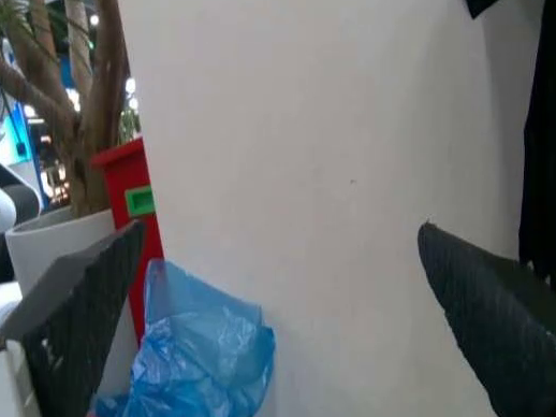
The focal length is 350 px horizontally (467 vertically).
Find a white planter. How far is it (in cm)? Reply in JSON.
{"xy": [53, 235], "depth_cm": 73.6}
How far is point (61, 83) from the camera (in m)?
0.866
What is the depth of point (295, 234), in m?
0.460
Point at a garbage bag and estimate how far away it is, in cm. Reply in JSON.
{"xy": [203, 365], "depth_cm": 42.7}
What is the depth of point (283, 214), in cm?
45.7
